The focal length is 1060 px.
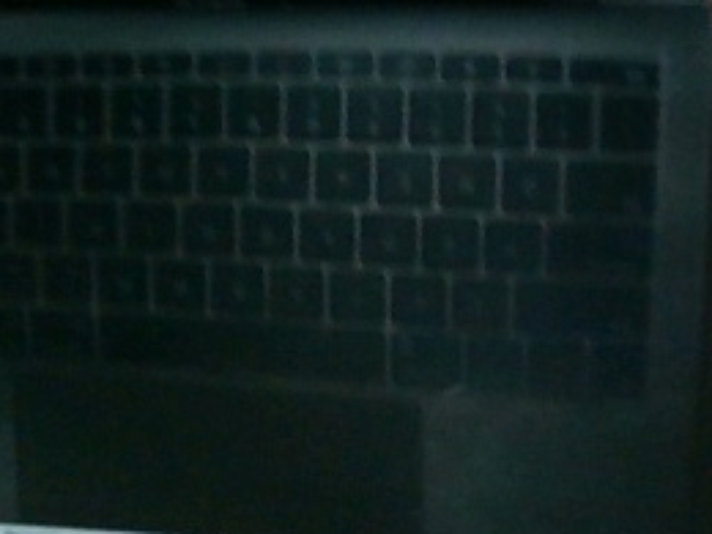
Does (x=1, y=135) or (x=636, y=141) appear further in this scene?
(x=1, y=135)

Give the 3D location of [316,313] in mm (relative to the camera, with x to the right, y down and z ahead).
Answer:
(-8, 10, 235)

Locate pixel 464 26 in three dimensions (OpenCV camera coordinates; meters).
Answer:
(0.031, -0.069, 0.298)

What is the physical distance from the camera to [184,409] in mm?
224

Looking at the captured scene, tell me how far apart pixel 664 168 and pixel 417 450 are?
0.091 m

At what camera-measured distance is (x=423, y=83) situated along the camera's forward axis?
282 millimetres

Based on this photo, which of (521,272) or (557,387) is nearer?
(557,387)

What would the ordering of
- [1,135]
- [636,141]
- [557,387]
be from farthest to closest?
[1,135] → [636,141] → [557,387]

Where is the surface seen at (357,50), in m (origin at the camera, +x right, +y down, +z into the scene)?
(0.001, -0.060, 0.298)

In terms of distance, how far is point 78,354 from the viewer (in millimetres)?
241

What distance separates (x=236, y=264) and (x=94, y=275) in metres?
0.033

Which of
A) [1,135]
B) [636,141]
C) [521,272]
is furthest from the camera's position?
[1,135]

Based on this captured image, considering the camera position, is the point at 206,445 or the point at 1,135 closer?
the point at 206,445

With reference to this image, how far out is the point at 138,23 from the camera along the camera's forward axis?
0.327 m

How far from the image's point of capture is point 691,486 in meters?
0.180

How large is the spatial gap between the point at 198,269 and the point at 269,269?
0.017m

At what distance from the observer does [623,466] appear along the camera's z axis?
0.188 m

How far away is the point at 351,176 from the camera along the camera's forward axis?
26.2 centimetres

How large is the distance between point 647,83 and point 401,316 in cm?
9.4

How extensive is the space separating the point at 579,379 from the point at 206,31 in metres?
0.168

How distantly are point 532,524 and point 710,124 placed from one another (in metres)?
0.123

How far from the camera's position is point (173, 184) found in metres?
0.273

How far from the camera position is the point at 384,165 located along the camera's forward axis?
262 millimetres
